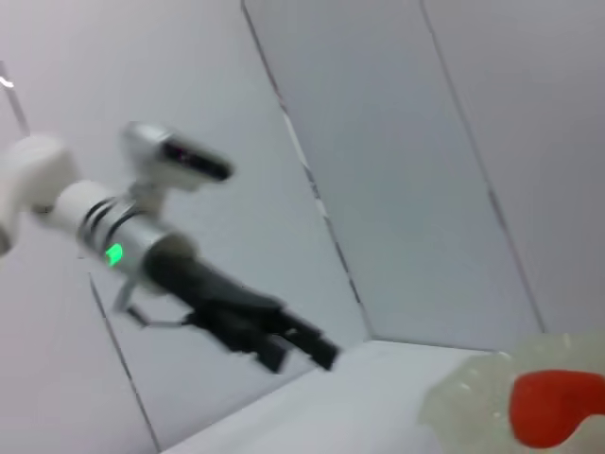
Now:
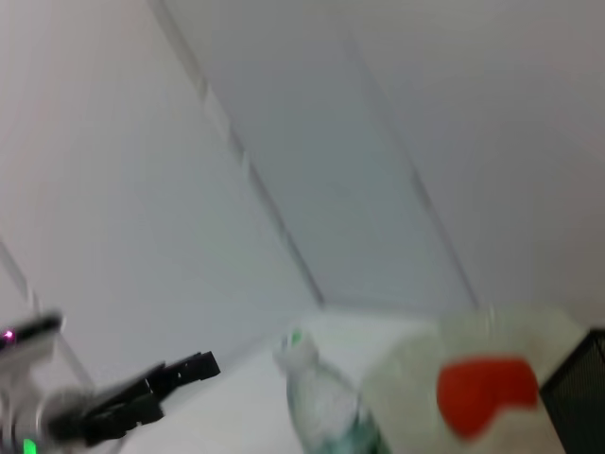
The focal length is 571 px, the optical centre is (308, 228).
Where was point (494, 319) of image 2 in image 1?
[570, 342]
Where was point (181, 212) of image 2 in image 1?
[245, 228]
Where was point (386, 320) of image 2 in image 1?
[443, 352]
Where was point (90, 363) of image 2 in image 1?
[140, 367]
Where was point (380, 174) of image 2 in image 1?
[452, 196]
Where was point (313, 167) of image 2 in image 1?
[381, 191]
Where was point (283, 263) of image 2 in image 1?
[337, 292]
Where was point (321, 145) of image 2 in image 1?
[393, 167]
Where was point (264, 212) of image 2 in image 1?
[324, 238]
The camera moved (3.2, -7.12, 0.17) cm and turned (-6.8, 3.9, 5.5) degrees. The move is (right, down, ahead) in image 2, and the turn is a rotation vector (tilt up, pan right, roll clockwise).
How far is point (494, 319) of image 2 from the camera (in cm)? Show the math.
Match in image 1: (570, 342)
Lens distortion: small
Corrected for the turn = (570, 342) rotated by (6.8, -3.9, -5.5) degrees = (527, 248)
Parallax in y = 248 - 319 = -71 px
Pixels from centre = 248 - 228 = 20 px
Depth = (focal length * move down - pixels from centre * move ahead) / parallax = (571 * (-7.12) - 20 * 0.17) / (-71) = (-4065.52 - 3.4) / (-71) = -4068.92 / (-71) = 57.3 cm
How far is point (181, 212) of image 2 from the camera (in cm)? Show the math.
Match in image 1: (245, 228)
Lens distortion: small
Corrected for the turn = (245, 228) rotated by (6.8, -3.9, -5.5) degrees = (202, 168)
Parallax in y = 168 - 212 = -44 px
Pixels from centre = 168 - 228 = -60 px
Depth = (focal length * move down - pixels from centre * move ahead) / parallax = (571 * (-7.12) - (-60) * 0.17) / (-44) = (-4065.52 - (-10.2)) / (-44) = -4055.32 / (-44) = 92.2 cm
